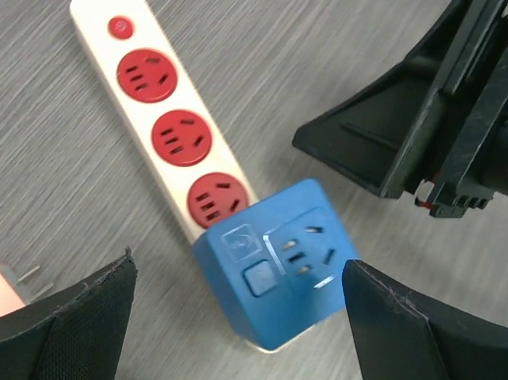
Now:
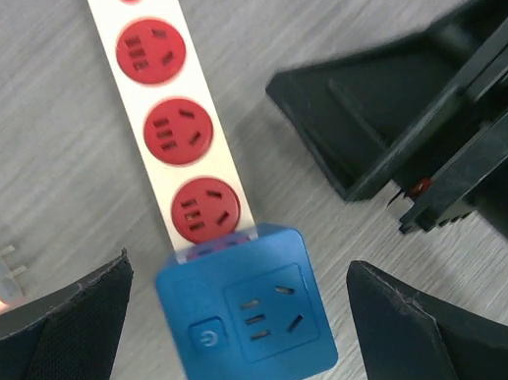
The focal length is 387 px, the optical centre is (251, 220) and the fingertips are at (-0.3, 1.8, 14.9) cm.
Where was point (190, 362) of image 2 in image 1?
[249, 304]
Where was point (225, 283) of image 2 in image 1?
[264, 230]
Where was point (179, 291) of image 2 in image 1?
[227, 242]
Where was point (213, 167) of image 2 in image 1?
[219, 164]
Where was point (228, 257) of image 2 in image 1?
[260, 210]
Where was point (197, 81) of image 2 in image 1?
[191, 96]
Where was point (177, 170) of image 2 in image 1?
[187, 169]
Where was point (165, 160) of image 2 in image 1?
[175, 162]
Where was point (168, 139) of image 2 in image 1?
[175, 145]
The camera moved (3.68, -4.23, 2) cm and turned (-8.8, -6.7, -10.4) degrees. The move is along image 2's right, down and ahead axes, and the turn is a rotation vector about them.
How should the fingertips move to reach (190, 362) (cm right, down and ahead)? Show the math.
Same point in image 1: (249, 304)
Lens distortion: small
Without the rotation = (249, 304) rotated by (8.8, 6.7, 10.4) degrees = (284, 246)
Parallax in y = 246 - 362 = -116 px
Pixels from centre = 246 - 220 = 26 px
Depth = (focal length * move down - pixels from centre * move ahead) / parallax = (387 * (-4.23) - 26 * 2) / (-116) = (-1637.01 - 52) / (-116) = -1689.01 / (-116) = 14.6 cm
Right of the camera = (x - centre x) * depth / focal length = (190 - 251) * 14.6 / 387 = -2.3 cm
Down from the camera = (y - centre y) * depth / focal length = (362 - 220) * 14.6 / 387 = 5.4 cm
Offset = (right, down, depth) - fingertips = (-2.3, 5.4, 14.6) - (-0.3, 1.8, 14.9) = (-2.0, 3.6, -0.3) cm
Between the fingers? no
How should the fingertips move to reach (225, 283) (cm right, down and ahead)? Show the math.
Same point in image 1: (264, 230)
Lens distortion: small
Without the rotation = (264, 230) rotated by (8.8, 6.7, 10.4) degrees = (313, 177)
Parallax in y = 177 - 283 = -106 px
Pixels from centre = 177 - 220 = -43 px
Depth = (focal length * move down - pixels from centre * move ahead) / parallax = (387 * (-4.23) - (-43) * 2) / (-106) = (-1637.01 - (-86)) / (-106) = -1551.01 / (-106) = 14.6 cm
Right of the camera = (x - centre x) * depth / focal length = (225 - 251) * 14.6 / 387 = -1.0 cm
Down from the camera = (y - centre y) * depth / focal length = (283 - 220) * 14.6 / 387 = 2.4 cm
Offset = (right, down, depth) - fingertips = (-1.0, 2.4, 14.6) - (-0.3, 1.8, 14.9) = (-0.7, 0.6, -0.3) cm
Between the fingers? yes
